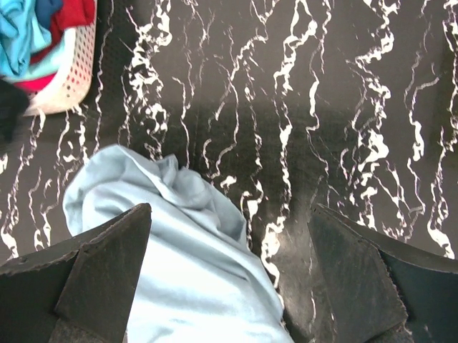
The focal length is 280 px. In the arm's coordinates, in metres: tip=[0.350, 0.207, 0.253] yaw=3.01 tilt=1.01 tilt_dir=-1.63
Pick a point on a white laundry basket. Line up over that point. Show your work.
White laundry basket: pixel (67, 88)
Spot straight below the gripper: (251, 211)
Offset right in the image ≈ -0.230 m
Offset up in the image ≈ 0.160 m
Image right, in the arm's axes = (cos(yaw), sin(yaw)) = (cos(3.01), sin(3.01)) = (-0.991, 0.131)
Image up, in the arm's axes = (-sin(yaw), cos(yaw)) = (-0.131, -0.991)
Move = offset right × image right + offset up × image up = -0.230 × (-0.991, 0.131) + 0.160 × (-0.131, -0.991) = (0.207, -0.189) m
Target = tip + move = (0.350, 0.207) + (0.207, -0.189) = (0.557, 0.018) m
Distance to move = √(0.207² + (-0.189)²) = 0.280 m
Lined up to begin with (within 0.02 m)? 0.280 ≥ 0.02, so no
